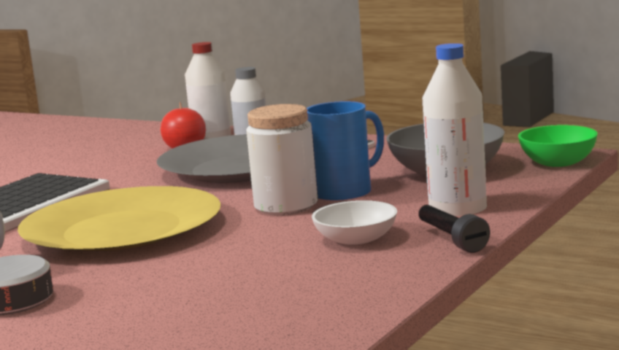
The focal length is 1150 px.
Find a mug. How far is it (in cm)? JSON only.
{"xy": [343, 149], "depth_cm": 137.5}
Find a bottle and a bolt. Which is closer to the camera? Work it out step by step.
Bottle: at (208, 90), depth ≈ 172.3 cm
Bolt: at (460, 229), depth ≈ 115.8 cm
Depths: 115.8 < 172.3
Answer: bolt
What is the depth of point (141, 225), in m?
1.344
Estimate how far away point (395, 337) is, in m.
1.005
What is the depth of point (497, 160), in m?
1.505
